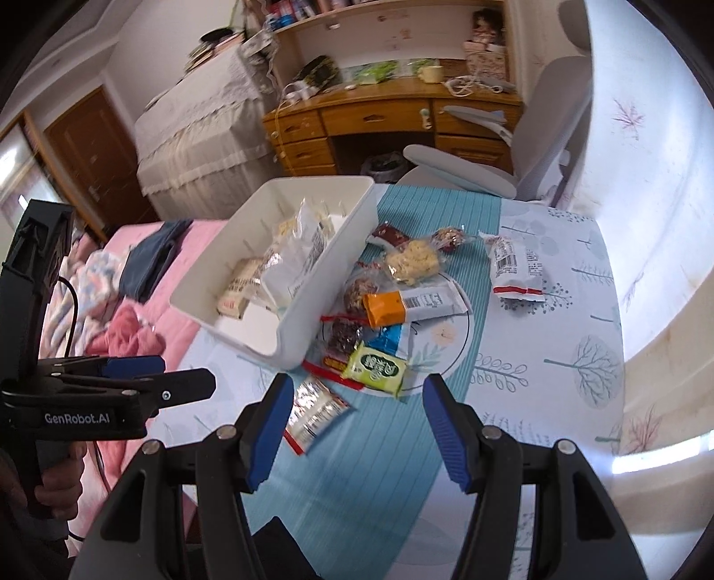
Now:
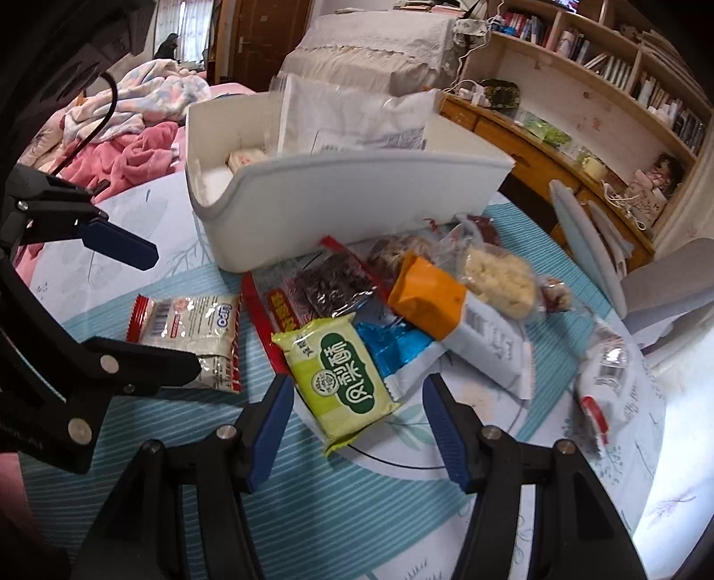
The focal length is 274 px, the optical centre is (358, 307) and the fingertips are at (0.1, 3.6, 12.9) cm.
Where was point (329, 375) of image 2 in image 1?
[374, 371]
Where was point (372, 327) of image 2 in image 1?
[374, 340]
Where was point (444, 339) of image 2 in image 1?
[405, 320]
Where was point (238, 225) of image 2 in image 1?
[290, 349]
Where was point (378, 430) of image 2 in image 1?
[409, 375]
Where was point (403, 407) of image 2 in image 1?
[411, 360]
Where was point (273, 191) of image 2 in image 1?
[293, 325]
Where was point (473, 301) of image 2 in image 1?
[405, 293]
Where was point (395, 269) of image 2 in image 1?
[362, 308]
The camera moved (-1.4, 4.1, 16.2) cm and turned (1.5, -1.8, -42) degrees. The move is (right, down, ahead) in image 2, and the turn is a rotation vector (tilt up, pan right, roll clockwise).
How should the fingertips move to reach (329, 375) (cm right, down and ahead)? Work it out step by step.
Match in image 1: (374, 371)
Lens distortion: small
Corrected for the turn = (374, 371) rotated by (-1.5, 1.8, 42) degrees = (332, 375)
Shift in x = 332 - 329 = 3 px, too small to triangulate
Estimated depth ≈ 13.5 cm
Right of the camera = (x - centre x) * depth / focal length = (329 - 358) * 13.5 / 274 = -1.4 cm
Down from the camera = (y - centre y) * depth / focal length = (375 - 307) * 13.5 / 274 = 3.4 cm
Offset = (right, down, depth) - fingertips = (-1.4, 3.4, 13.5) - (0.1, 3.6, 12.9) = (-1.5, -0.2, 0.6) cm
Between the fingers? maybe
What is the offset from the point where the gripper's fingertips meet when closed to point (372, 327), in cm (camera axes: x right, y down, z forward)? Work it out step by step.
Match in image 1: (374, 340)
Lens distortion: small
Corrected for the turn = (374, 340) rotated by (-1.5, 1.8, 42) degrees = (353, 352)
Shift in y = 352 - 327 = 25 px
Pixels from centre = 352 - 307 = 45 px
Depth = (focal length * move down - pixels from centre * move ahead) / shift = (274 * 4.1 - 45 * 16.2) / 25 = (1123.4 - 729) / 25 = 394.4 / 25 = 15.8 cm
Right of the camera = (x - centre x) * depth / focal length = (372 - 358) * 15.8 / 274 = 0.8 cm
Down from the camera = (y - centre y) * depth / focal length = (327 - 307) * 15.8 / 274 = 1.2 cm
Offset = (right, down, depth) - fingertips = (0.8, 1.2, 15.8) - (0.1, 3.6, 12.9) = (0.7, -2.4, 2.9) cm
Between the fingers? no
